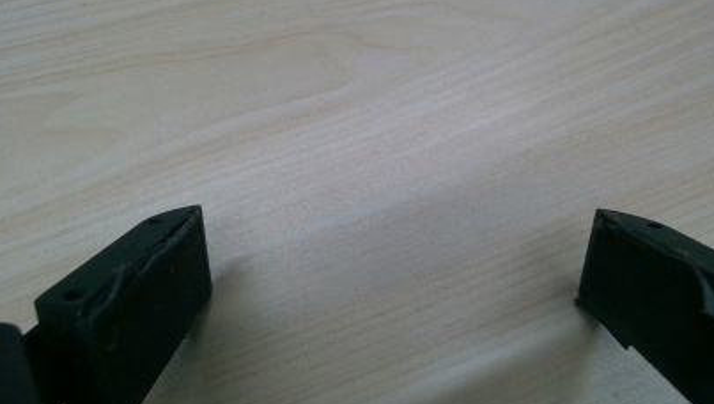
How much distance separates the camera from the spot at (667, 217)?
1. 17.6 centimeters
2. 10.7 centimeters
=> 2
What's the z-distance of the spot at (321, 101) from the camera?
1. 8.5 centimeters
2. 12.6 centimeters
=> 2
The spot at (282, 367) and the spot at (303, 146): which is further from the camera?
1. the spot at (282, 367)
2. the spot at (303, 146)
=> 2
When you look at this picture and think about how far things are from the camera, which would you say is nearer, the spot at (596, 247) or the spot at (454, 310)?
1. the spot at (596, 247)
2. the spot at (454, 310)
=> 1
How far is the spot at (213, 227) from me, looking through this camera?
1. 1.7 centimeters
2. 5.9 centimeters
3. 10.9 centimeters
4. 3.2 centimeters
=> 3
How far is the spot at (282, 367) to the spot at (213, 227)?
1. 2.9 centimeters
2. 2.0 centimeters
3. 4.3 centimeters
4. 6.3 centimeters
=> 3
